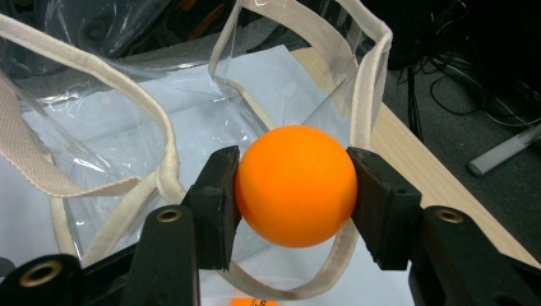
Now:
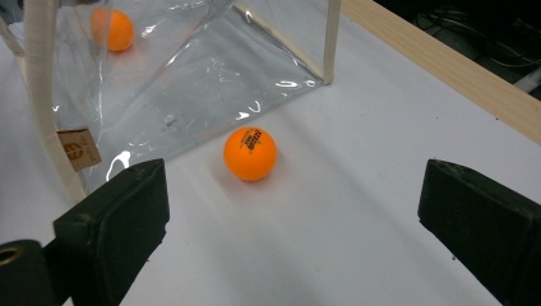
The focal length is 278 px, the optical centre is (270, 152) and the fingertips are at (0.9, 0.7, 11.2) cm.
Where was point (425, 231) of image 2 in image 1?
out of view
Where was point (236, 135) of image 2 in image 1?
[243, 301]
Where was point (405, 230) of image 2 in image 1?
out of view
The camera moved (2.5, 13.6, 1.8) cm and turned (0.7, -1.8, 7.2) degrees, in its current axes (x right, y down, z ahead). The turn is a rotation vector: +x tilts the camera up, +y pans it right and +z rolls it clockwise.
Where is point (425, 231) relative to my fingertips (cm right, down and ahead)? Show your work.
In image 1: out of view, so can't triangulate
Estimated depth: about 20.1 cm
Right of the camera = (x - centre x) * depth / focal length = (425 - 270) * 20.1 / 278 = 11.2 cm
Down from the camera = (y - centre y) * depth / focal length = (231 - 152) * 20.1 / 278 = 5.7 cm
From the fingertips = (right, down, depth) - fingertips = (11.2, 5.7, 20.1) - (0.9, 0.7, 11.2) = (10.3, 5.0, 8.9) cm
Between the fingers? no
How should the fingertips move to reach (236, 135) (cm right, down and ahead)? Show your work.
In image 1: (243, 301)
Lens distortion: small
With the camera's turn undone = (243, 301) rotated by (-0.7, 1.8, -7.2) degrees = (271, 307)
Shift in y = 307 - 135 = 172 px
Pixels from centre = 307 - 152 = 155 px
Depth = (focal length * move down - pixels from centre * move ahead) / shift = (278 * 13.6 - 155 * 1.8) / 172 = (3780.8 - 279) / 172 = 3501.8 / 172 = 20.4 cm
Right of the camera = (x - centre x) * depth / focal length = (236 - 270) * 20.4 / 278 = -2.5 cm
Down from the camera = (y - centre y) * depth / focal length = (135 - 152) * 20.4 / 278 = -1.2 cm
From the fingertips = (right, down, depth) - fingertips = (-2.5, -1.2, 20.4) - (0.9, 0.7, 11.2) = (-3.4, -1.9, 9.2) cm
Between the fingers? no
